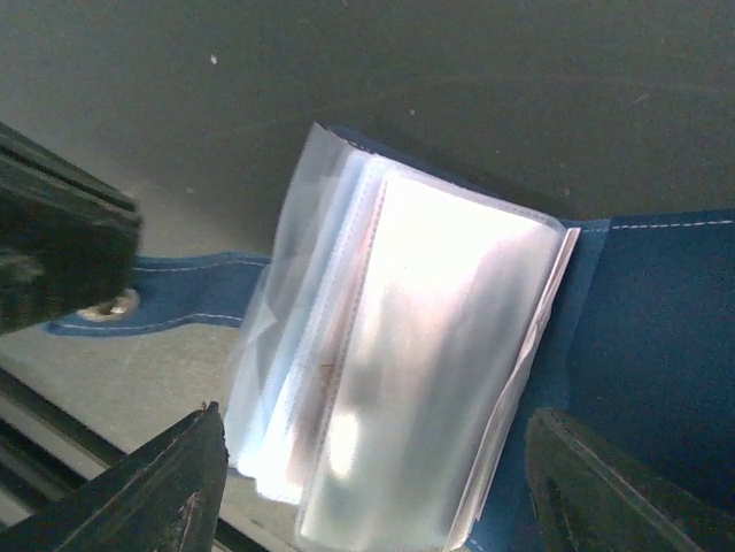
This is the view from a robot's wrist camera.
* **pixel <148, 66> farther than the sleeves at pixel <414, 368> by (centimeters):** 5.0
* **the sleeves at pixel <414, 368> ↔ pixel <148, 66> distance (centimeters):** 15.2
* **camera-to-pixel <624, 75> distance (centimeters):** 14.2
* **pixel <530, 314> depth (from camera) (centimeters):** 12.8
* **pixel <712, 59> distance from lens (centimeters):** 13.8
* **lens-to-pixel <153, 367> distance (centimeters):** 16.3
* **3D distance between pixel <712, 59> and pixel <25, 298> (centimeters):** 18.8
* **distance from pixel <530, 314> to pixel <18, 115> (centimeters):** 20.9
